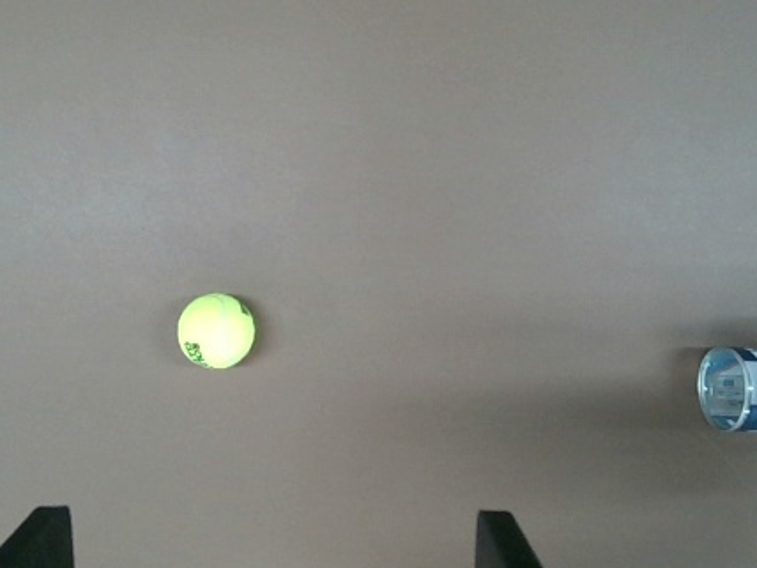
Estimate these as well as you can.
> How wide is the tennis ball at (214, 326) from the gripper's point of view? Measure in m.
Probably around 0.064 m.
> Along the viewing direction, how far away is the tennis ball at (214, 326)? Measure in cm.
The depth is 59.2 cm.
